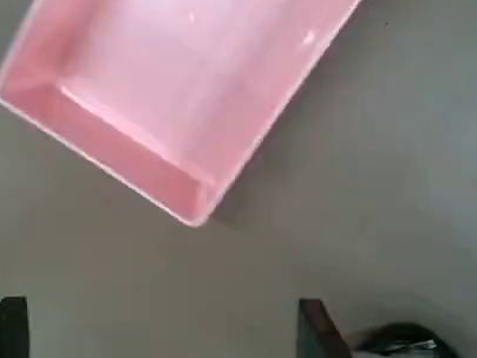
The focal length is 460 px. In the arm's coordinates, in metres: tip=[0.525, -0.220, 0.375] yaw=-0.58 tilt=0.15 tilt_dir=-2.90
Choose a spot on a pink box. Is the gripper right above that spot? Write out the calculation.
Pink box: pixel (194, 32)
Where the gripper would land: (221, 124)
Gap right in the picture ≈ -0.029 m
Gap up in the picture ≈ 0.101 m
Picture right, in the arm's axes = (cos(yaw), sin(yaw)) = (cos(-0.58), sin(-0.58)) = (0.836, -0.548)
Picture up, in the arm's axes = (-sin(yaw), cos(yaw)) = (0.548, 0.836)
Move = gap right × picture right + gap up × picture up = -0.029 × (0.836, -0.548) + 0.101 × (0.548, 0.836) = (0.031, 0.100) m
Goal = tip + move = (0.525, -0.220) + (0.031, 0.100) = (0.556, -0.120) m
Distance to move = √(0.031² + 0.100²) = 0.105 m
Lined up (within 0.02 m)? 0.105 ≥ 0.02, so no
